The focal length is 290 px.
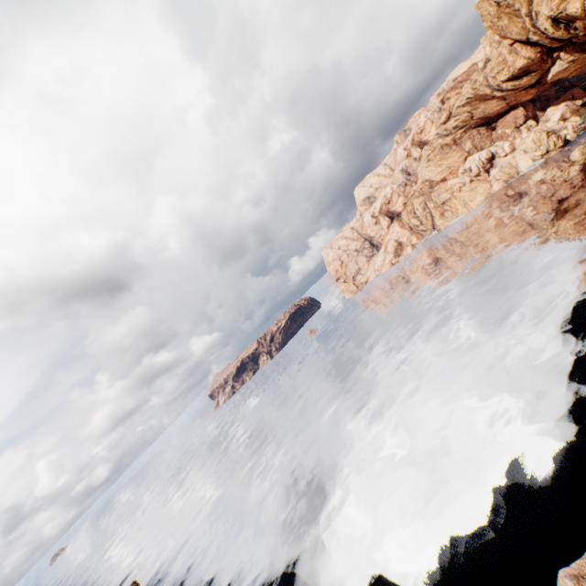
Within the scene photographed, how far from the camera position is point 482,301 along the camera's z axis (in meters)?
51.9

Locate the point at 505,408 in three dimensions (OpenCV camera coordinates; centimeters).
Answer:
(2301, 1252, 3167)

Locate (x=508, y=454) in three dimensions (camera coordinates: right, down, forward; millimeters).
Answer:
(20319, 15228, 27609)

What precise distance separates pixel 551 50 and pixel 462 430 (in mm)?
103341

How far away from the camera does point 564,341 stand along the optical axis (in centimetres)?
3278

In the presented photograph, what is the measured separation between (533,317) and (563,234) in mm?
21083

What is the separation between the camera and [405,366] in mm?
54406

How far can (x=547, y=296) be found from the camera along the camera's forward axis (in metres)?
40.7

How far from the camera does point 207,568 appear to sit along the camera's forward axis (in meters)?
51.3

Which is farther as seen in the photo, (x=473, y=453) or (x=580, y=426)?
(x=473, y=453)

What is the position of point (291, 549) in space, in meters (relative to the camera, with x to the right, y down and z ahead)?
(-0.18, 34.41, 39.25)

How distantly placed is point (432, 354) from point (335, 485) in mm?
26230

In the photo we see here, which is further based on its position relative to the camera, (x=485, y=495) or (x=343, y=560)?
(x=343, y=560)

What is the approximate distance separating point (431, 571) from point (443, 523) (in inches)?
155

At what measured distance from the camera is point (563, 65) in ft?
256

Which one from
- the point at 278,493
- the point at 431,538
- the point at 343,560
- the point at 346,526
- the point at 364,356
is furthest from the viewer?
the point at 364,356

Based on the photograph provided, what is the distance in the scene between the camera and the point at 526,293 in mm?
44594

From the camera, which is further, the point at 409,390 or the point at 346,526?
the point at 409,390

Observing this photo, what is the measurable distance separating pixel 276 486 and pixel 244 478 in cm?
1887

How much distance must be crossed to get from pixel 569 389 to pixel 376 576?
1011 inches

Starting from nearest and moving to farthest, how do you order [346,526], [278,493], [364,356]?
[346,526] < [278,493] < [364,356]

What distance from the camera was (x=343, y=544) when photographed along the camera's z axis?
33688 mm

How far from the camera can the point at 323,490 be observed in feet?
144
